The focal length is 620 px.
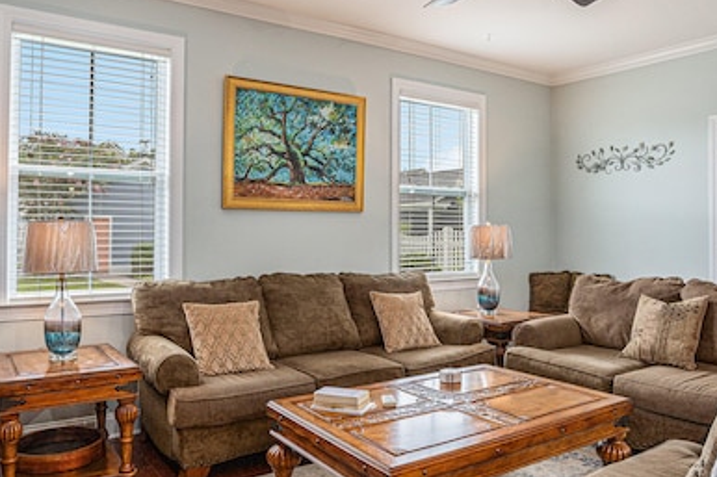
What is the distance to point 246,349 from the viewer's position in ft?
11.2

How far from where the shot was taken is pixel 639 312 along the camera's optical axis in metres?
3.79

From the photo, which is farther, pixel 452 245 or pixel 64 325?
pixel 452 245

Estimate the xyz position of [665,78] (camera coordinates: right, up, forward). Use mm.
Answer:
(2543, 1322, 5037)

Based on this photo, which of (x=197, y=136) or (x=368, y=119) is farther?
(x=368, y=119)

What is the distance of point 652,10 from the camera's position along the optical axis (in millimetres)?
4126

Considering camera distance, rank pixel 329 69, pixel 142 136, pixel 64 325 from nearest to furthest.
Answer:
pixel 64 325, pixel 142 136, pixel 329 69

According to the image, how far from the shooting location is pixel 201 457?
2.94 m

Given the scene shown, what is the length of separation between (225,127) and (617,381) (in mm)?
2834

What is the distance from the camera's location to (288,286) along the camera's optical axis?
3975mm

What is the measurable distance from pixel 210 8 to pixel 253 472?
9.32 ft

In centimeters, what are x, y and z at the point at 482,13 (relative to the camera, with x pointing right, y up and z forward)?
(86, 156, 426)

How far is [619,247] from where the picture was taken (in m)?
5.37

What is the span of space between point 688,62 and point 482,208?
2.01 meters

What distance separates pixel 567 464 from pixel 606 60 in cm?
368

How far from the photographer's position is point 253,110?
416 centimetres

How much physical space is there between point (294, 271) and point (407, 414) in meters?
2.07

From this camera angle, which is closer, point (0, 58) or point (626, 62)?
point (0, 58)

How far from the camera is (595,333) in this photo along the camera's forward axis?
412 cm

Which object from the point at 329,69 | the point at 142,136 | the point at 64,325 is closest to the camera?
the point at 64,325

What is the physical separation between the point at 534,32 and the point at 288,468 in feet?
11.9

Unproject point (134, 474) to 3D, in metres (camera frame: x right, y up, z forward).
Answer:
(-1.07, -1.13, 2.99)

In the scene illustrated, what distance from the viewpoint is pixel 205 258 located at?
4.01 metres
